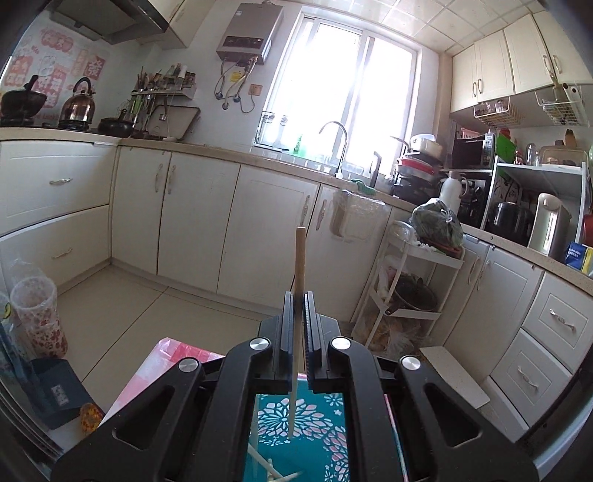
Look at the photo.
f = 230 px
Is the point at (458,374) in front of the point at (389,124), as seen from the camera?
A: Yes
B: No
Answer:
A
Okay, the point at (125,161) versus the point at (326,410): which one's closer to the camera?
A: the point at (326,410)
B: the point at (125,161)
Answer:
A
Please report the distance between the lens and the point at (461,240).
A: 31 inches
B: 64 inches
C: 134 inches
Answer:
A
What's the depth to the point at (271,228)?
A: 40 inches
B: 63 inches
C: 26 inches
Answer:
A
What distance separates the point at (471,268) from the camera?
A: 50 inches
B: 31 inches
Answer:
B
